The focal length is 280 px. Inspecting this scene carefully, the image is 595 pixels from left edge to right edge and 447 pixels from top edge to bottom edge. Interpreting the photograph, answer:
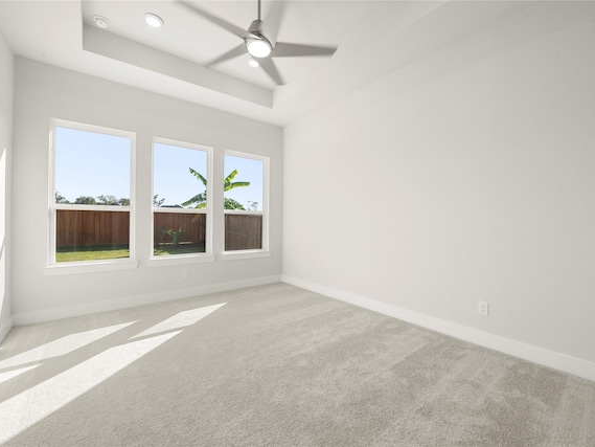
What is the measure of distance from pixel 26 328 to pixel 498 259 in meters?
4.62

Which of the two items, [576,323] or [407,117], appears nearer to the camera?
[576,323]

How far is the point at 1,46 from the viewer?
105 inches

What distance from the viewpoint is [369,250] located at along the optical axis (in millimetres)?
3632

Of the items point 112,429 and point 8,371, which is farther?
point 8,371

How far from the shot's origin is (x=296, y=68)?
3.61 m

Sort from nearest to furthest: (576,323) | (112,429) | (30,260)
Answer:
(112,429) → (576,323) → (30,260)

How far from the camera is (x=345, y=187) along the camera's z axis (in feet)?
13.0

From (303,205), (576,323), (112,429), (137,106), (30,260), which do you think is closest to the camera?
(112,429)

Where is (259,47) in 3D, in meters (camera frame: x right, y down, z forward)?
(-0.29, -1.38, 2.25)

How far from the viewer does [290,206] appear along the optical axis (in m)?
5.04

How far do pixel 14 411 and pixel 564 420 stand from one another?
3155mm

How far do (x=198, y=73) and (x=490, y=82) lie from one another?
3.26m

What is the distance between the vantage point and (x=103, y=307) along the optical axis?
139 inches

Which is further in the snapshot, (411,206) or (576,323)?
(411,206)

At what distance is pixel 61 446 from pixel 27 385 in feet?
2.74

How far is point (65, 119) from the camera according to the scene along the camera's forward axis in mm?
3328

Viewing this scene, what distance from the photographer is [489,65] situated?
2486 millimetres

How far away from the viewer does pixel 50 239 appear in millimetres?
3321

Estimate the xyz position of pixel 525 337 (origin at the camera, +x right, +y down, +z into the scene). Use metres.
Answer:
(1.91, 0.95, 2.28)

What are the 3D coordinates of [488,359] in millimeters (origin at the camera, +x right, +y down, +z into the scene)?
(1581, 1119, 2264)

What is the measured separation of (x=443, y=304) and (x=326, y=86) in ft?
9.68

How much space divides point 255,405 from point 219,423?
0.75 feet
